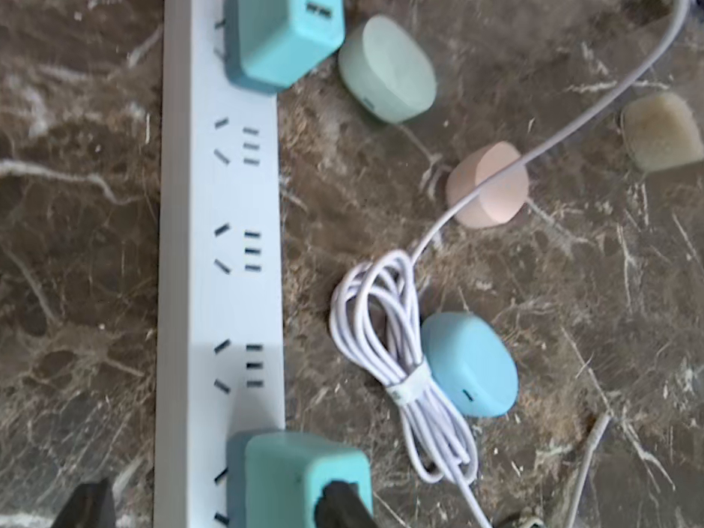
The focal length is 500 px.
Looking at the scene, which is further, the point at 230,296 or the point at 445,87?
the point at 445,87

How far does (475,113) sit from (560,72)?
0.455 ft

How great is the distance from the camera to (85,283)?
179mm

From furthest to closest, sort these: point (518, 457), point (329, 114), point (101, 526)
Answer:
point (518, 457) > point (329, 114) > point (101, 526)

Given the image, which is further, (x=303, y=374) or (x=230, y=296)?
(x=303, y=374)

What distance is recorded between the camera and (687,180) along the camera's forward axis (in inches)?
24.55

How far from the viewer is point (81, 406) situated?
17.4cm

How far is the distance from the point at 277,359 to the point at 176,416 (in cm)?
4.5

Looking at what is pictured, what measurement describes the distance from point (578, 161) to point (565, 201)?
0.045 m

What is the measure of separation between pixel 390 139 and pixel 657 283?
0.330 m

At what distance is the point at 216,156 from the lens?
0.634 ft

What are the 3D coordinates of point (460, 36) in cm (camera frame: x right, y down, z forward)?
(7.3, -15.3, 38.5)

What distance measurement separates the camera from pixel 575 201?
459 mm

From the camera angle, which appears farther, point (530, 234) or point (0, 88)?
point (530, 234)

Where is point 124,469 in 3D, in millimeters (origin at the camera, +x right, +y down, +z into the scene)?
(-87, 75, 184)

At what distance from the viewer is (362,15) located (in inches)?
12.42

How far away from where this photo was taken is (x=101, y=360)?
18.1 centimetres

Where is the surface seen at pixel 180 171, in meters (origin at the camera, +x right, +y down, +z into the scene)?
(-0.069, -0.035, 0.192)

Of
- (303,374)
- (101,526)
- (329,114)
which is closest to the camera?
(101,526)

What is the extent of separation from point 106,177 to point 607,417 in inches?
14.76

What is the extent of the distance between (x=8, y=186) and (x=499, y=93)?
1.144 feet

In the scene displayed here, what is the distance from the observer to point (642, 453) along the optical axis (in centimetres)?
46.6

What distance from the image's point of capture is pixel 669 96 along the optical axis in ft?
1.717
